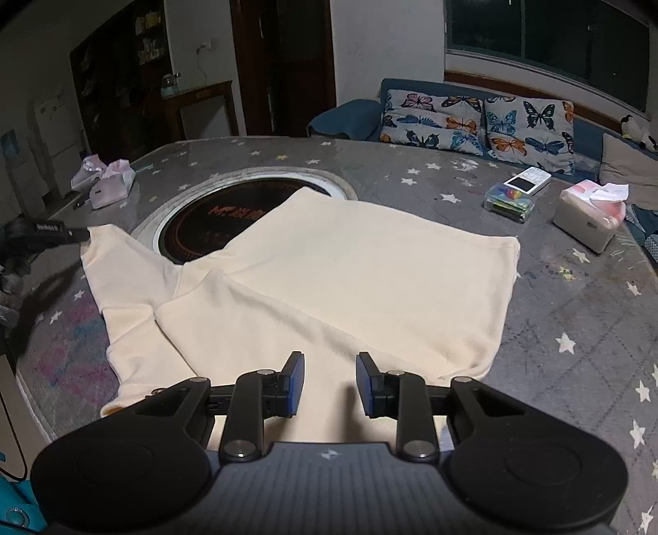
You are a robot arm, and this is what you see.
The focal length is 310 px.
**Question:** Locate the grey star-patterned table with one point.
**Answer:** [576, 321]

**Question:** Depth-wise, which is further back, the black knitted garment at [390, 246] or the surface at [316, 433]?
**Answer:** not in the image

